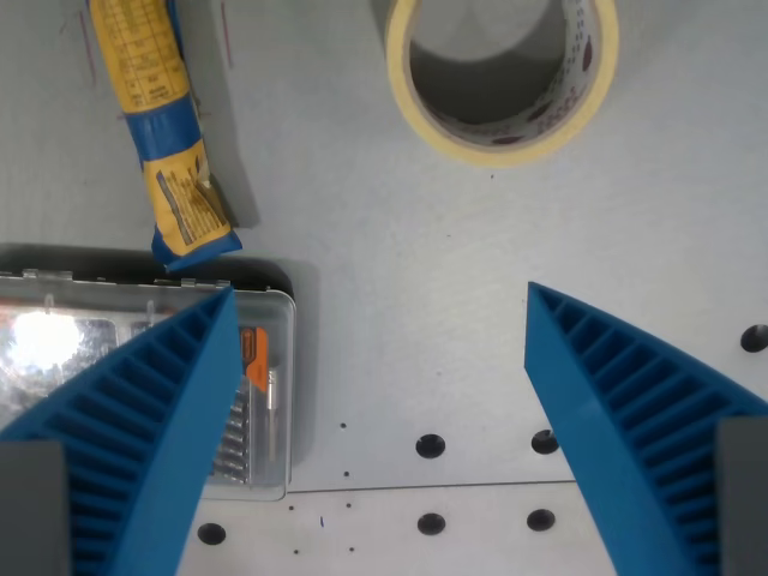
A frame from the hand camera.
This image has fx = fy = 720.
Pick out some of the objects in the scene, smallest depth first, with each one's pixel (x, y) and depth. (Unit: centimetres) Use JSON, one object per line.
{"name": "yellow blue packet", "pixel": [139, 43], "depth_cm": 30.8}
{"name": "masking tape roll", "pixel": [585, 77], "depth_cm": 31.3}
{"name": "clear plastic case", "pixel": [55, 325], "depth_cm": 37.8}

